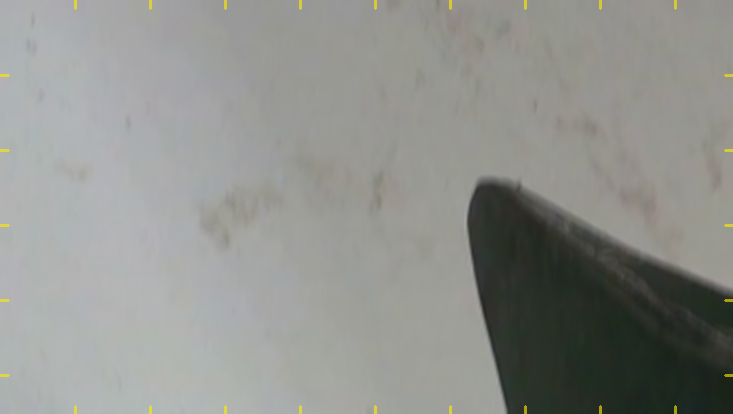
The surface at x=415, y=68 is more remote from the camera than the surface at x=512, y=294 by 10.8 inches.
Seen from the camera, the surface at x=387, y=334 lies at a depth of 14.9 inches.
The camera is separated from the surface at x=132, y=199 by 14.5 inches.
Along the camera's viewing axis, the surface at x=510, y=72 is 16.4 inches out.
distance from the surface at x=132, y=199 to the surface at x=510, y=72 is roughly 7.0 inches
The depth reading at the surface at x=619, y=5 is 17.2 inches.
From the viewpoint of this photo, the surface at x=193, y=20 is 15.4 inches away.
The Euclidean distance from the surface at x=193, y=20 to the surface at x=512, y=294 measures 11.4 inches.
